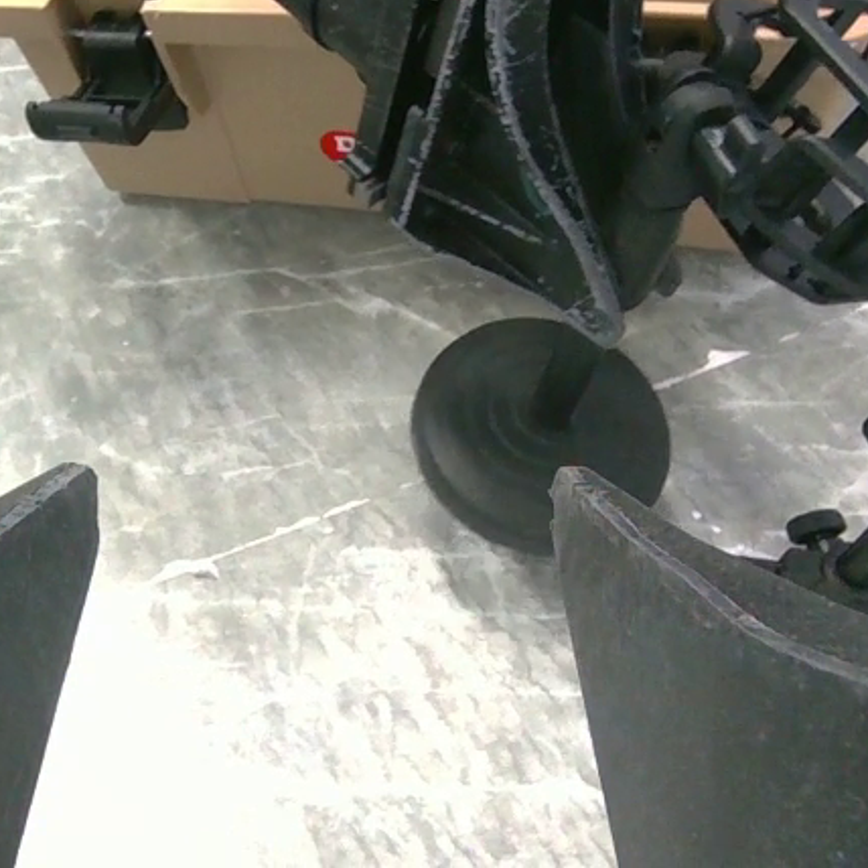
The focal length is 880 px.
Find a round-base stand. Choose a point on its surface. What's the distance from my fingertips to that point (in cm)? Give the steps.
Where the fingertips would meet: at (320, 488), depth ≈ 14.9 cm
Round-base stand: at (538, 402), depth ≈ 36.5 cm
Ahead = object depth - fingertip depth = 36.5 - 14.9 = 21.6 cm
Right of the fingertips ≈ 8.2 cm
Down from the fingertips ≈ -0.8 cm
Straight-line distance = sqrt(ahead^2 + right^2 + down^2) = sqrt(21.6^2 + 8.2^2 + (-0.8)^2) = 23.1 cm
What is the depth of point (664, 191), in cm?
25.4
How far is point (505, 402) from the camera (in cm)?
37.6
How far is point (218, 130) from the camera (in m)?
0.496
